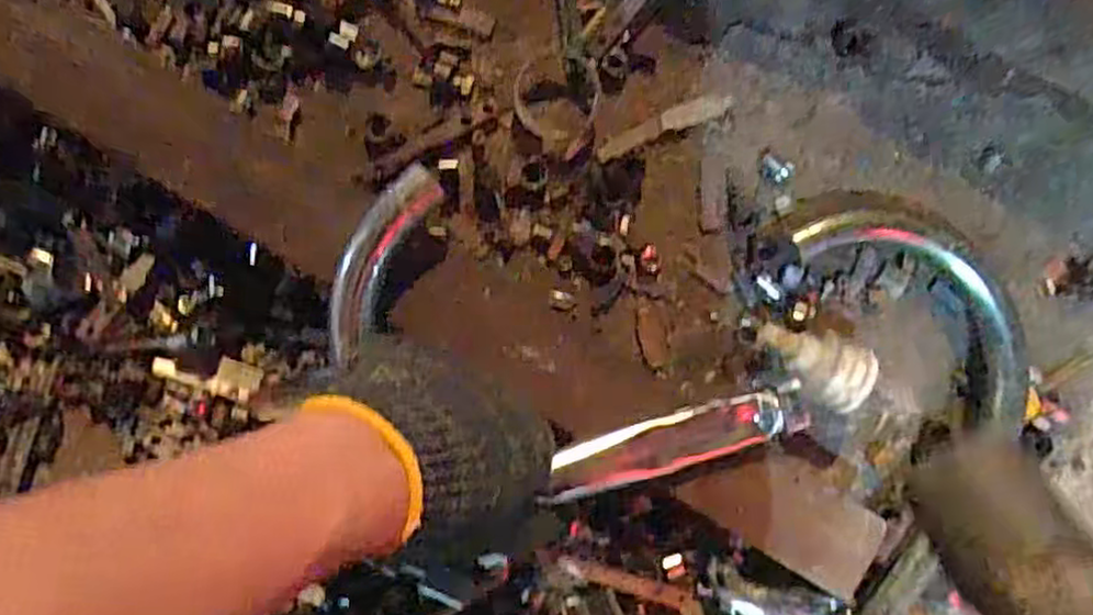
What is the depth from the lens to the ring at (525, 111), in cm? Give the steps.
Edges: (511, 99), (601, 99)
True span across the line of sight ≈ 5.0 cm
Span in the image = 601 - 511 = 90 px
Focal length ≈ 790 px
Distance from the camera = focal length × true span / span in the image = 790 × 5.0 / 90 = 43.9 cm
